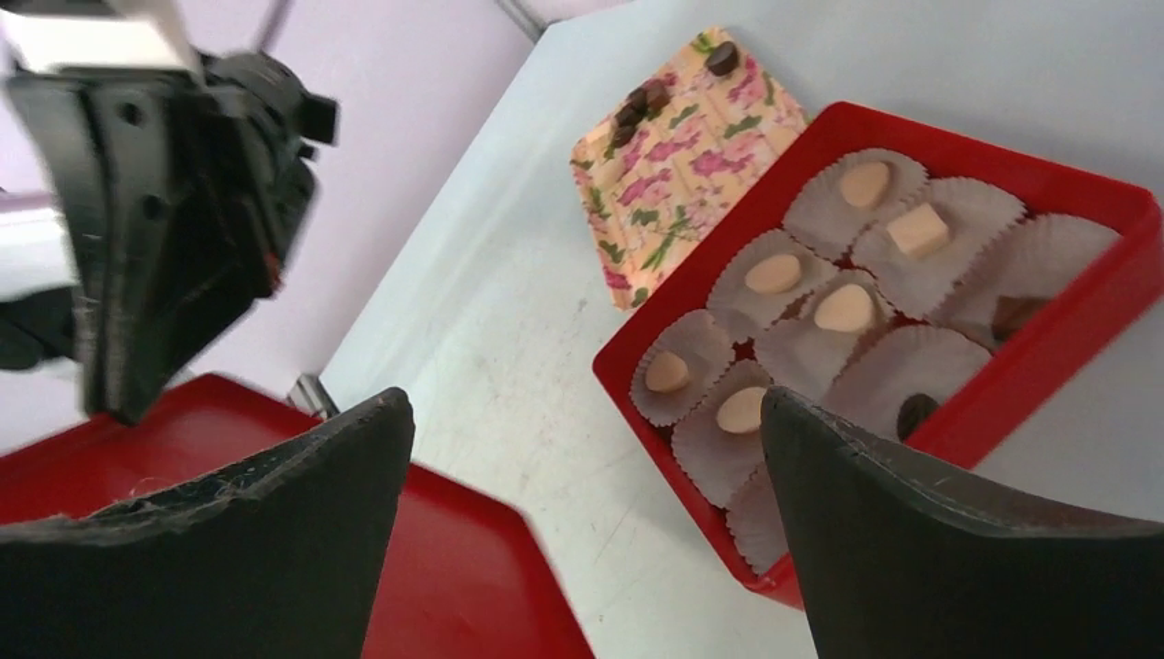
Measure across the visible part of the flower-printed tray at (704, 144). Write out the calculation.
Real size ≈ 22.2 cm
Opposite edges: (595, 238), (758, 66)
Size in the image = √((758 - 595)² + (238 - 66)²) = 237 px
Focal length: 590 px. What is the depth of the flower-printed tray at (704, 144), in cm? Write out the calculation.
Depth = focal length · real size / size in the image = 590 · 22.2 / 237 = 55.3 cm
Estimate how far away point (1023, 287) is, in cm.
30.3
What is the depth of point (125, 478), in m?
0.20
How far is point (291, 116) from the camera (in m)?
0.31
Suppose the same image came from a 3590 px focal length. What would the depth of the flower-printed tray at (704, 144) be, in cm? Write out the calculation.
Depth = focal length · real size / size in the image = 3590 · 22.2 / 237 = 336.3 cm
